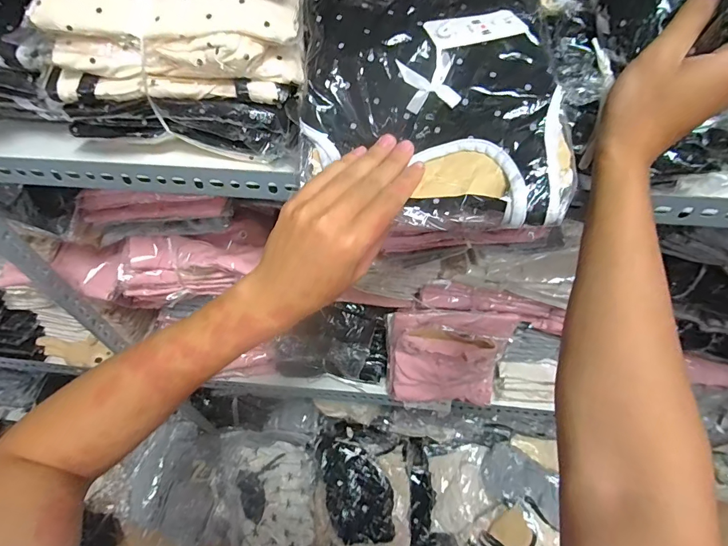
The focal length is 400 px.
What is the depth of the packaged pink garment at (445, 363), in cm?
77.9
